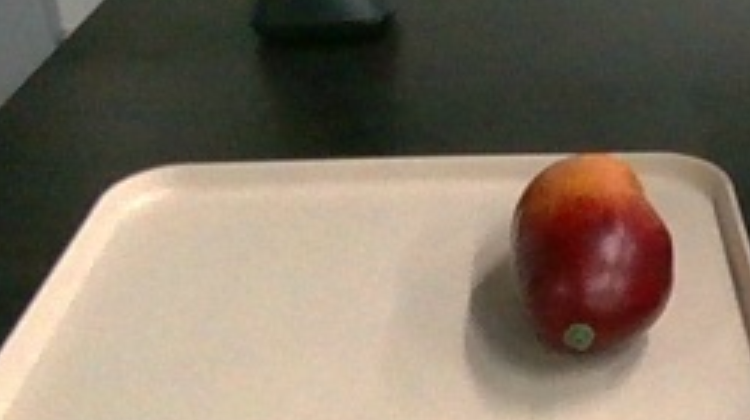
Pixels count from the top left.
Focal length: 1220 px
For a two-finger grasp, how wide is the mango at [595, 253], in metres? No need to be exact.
0.06m
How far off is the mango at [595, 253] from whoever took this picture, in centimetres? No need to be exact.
46cm
